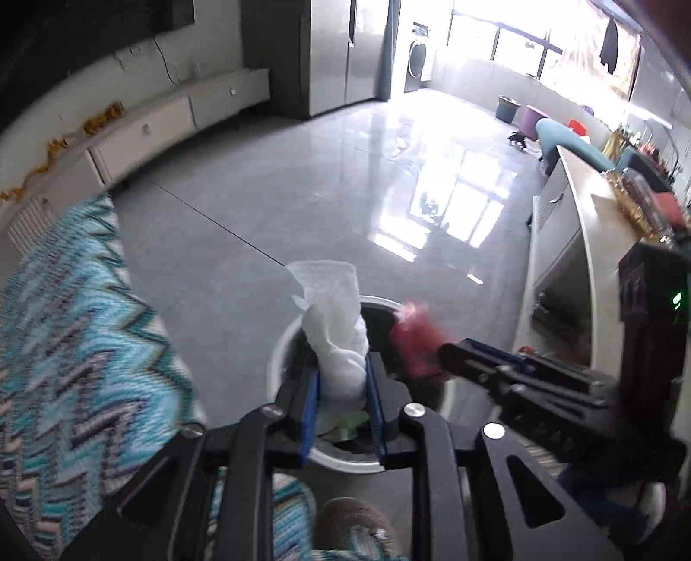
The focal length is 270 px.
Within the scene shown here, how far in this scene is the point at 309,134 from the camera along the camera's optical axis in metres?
1.29

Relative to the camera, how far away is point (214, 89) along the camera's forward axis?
3.385ft

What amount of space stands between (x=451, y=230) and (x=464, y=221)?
4.03 inches

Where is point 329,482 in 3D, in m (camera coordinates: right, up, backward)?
(-0.025, -0.392, -0.437)

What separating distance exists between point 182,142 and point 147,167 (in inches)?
12.16

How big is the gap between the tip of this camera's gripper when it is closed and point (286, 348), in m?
0.22

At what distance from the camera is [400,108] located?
1.73 meters

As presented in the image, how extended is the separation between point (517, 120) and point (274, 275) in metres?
3.32

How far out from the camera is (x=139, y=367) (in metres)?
0.12

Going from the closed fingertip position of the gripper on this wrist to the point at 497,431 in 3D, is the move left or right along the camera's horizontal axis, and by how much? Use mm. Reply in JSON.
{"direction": "right", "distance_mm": 45}

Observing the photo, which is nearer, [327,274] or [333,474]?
[327,274]

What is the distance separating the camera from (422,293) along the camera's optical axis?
0.72 meters

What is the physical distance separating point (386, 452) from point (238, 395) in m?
0.57

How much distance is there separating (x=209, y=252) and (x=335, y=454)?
2.336 feet

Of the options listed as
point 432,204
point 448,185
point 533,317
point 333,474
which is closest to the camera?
point 333,474

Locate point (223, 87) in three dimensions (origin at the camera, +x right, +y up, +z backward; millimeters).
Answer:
(-670, 1148, -1062)

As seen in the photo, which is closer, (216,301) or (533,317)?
(533,317)

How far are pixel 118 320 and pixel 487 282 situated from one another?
0.88m

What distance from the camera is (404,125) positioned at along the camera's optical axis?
1.49 m

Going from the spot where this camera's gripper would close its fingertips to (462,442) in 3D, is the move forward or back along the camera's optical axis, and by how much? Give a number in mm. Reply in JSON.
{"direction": "back", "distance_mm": 69}

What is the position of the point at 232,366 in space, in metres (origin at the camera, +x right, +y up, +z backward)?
(-0.256, -0.179, -0.571)

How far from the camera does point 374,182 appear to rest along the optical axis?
1.02m

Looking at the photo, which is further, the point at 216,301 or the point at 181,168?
the point at 181,168

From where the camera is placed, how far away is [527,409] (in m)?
0.08

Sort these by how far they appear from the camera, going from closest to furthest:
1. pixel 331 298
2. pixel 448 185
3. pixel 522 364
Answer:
pixel 331 298 → pixel 522 364 → pixel 448 185

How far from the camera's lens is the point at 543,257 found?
583mm

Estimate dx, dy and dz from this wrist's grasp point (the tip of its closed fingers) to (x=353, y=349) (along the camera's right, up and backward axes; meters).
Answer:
(0.005, 0.011, 0.025)
